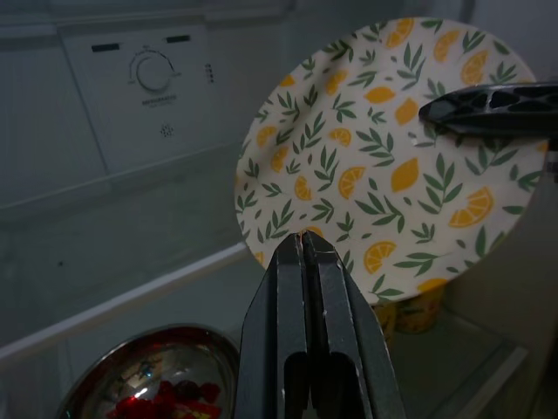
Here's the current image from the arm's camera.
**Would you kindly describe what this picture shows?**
In what looks like a dim fridge interior with a control dial on the back wall, dark gripper fingers are near a tilted white plate with a lemon and leaf pattern, with a shiny metal bowl of red items at the lower left.

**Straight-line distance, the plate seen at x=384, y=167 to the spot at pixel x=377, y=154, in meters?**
0.010 m

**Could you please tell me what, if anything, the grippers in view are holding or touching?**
A dark gripper at the right appears to be holding a patterned plate, while the jaws at the bottom centre don't clearly hold anything.

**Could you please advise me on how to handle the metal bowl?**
Keep the bowl level and grip it steadily by the rim so that the red items inside don't spill.

